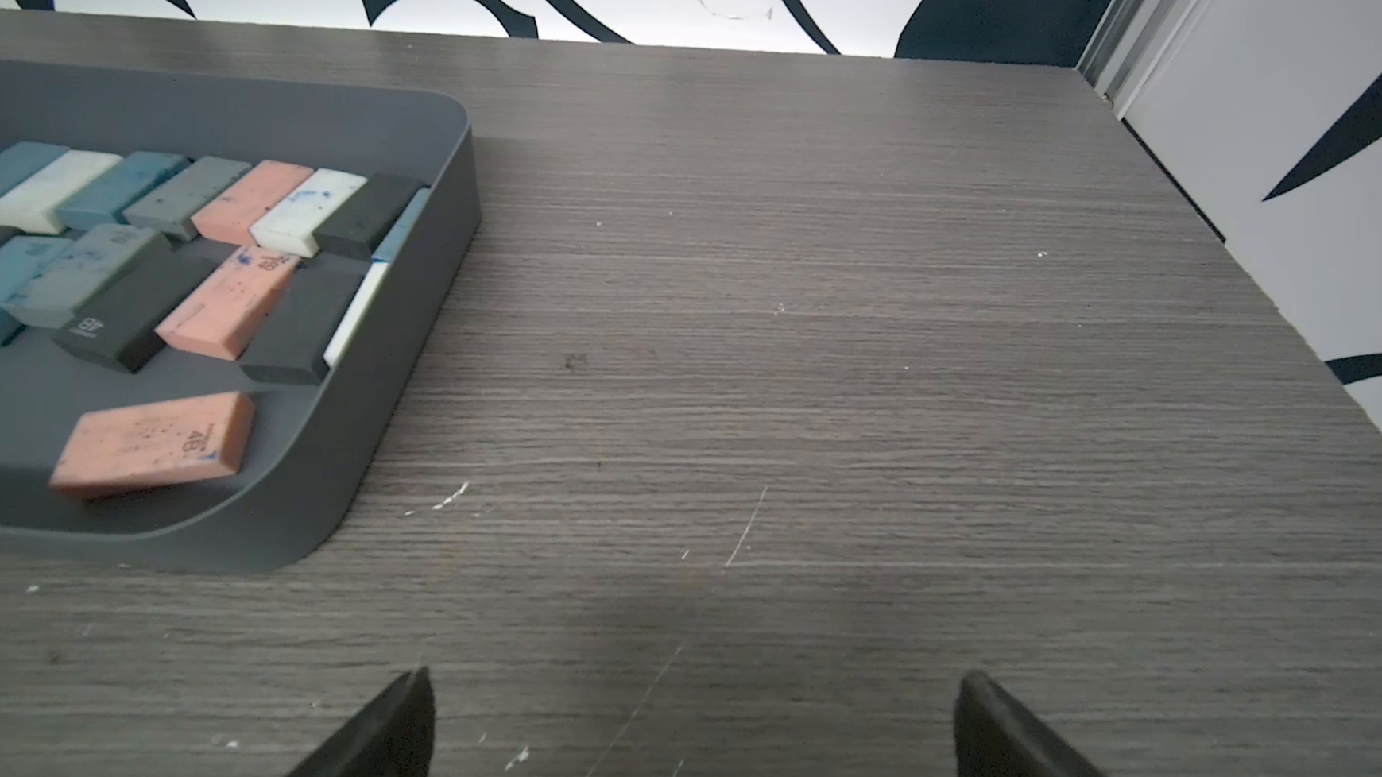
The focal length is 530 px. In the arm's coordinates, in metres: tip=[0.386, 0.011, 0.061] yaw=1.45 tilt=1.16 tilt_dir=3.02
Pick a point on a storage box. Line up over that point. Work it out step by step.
Storage box: at (365, 454)
Spot straight below the gripper: (705, 746)
Gap right in the picture ~ -0.108 m
Gap up in the picture ~ 0.070 m
Picture right, in the arm's axes = (cos(yaw), sin(yaw)) = (cos(1.45), sin(1.45)) = (0.121, 0.993)
Picture up, in the arm's axes = (-sin(yaw), cos(yaw)) = (-0.993, 0.121)
Move = gap right * picture right + gap up * picture up = -0.108 * (0.121, 0.993) + 0.070 * (-0.993, 0.121) = (-0.083, -0.099) m
Target = tip + move = (0.386, 0.011) + (-0.083, -0.099) = (0.303, -0.088) m
Length of the move = sqrt((-0.083)**2 + (-0.099)**2) = 0.129 m
Lined up before the move (within 0.02 m)? 0.129 >= 0.02, so no
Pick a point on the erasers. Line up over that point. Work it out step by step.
Erasers: at (152, 444)
Spot straight below the gripper: (705, 746)
Gap right in the picture ~ -0.168 m
Gap up in the picture ~ 0.067 m
Picture right, in the arm's axes = (cos(yaw), sin(yaw)) = (cos(1.45), sin(1.45)) = (0.121, 0.993)
Picture up, in the arm's axes = (-sin(yaw), cos(yaw)) = (-0.993, 0.121)
Move = gap right * picture right + gap up * picture up = -0.168 * (0.121, 0.993) + 0.067 * (-0.993, 0.121) = (-0.087, -0.159) m
Target = tip + move = (0.386, 0.011) + (-0.087, -0.159) = (0.299, -0.148) m
Length of the move = sqrt((-0.087)**2 + (-0.159)**2) = 0.181 m
Lined up before the move (within 0.02 m)? 0.181 >= 0.02, so no
